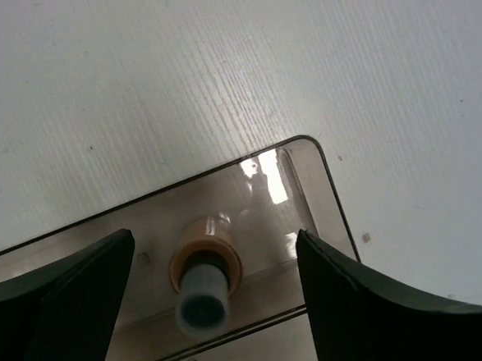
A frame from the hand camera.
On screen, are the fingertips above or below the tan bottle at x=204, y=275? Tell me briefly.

In the photo, the fingertips are above the tan bottle at x=204, y=275.

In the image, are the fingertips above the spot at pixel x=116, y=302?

Yes.

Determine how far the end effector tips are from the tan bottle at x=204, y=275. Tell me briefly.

Right now, the tan bottle at x=204, y=275 is 2.6 centimeters from the gripper tips.

